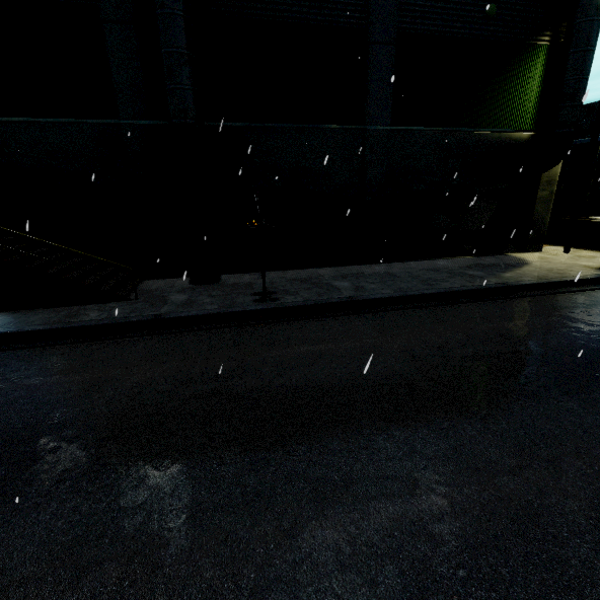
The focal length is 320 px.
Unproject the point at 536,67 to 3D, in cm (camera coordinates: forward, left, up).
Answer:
(1251, -906, 890)

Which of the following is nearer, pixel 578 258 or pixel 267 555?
pixel 267 555

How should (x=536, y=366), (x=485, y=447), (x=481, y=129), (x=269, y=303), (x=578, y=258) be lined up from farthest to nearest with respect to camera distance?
(x=578, y=258), (x=481, y=129), (x=269, y=303), (x=536, y=366), (x=485, y=447)

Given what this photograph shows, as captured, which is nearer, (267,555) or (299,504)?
(267,555)

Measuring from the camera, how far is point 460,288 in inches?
379

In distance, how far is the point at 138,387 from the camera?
550 cm

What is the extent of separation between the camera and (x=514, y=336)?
7.05m

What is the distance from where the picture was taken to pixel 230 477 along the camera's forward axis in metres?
3.69

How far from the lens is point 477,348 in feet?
21.6

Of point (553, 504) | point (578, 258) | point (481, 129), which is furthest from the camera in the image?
point (578, 258)

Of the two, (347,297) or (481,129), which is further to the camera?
(481,129)

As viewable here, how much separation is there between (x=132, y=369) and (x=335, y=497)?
14.7 feet

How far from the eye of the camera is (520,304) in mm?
9015

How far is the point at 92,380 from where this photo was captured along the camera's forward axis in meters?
5.75

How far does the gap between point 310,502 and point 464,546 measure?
1.47 m

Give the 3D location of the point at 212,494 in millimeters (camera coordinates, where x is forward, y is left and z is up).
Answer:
(3494, 952, -2109)

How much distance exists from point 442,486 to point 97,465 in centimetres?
402

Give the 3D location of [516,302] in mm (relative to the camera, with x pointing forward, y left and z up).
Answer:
(9188, -6156, -78)

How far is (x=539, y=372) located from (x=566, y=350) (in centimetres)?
136

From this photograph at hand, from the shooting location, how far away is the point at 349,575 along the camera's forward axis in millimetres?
2710

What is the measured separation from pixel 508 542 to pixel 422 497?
2.58 ft

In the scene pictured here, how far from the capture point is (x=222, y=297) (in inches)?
368

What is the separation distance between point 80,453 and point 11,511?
2.67 ft
